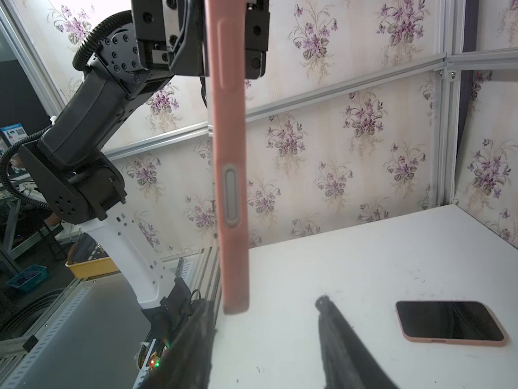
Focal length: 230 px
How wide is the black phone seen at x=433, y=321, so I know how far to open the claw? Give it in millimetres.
74 millimetres.
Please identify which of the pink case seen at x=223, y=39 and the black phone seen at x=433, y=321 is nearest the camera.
The pink case.
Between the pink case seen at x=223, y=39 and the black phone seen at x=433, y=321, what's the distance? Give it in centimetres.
56.8 centimetres.
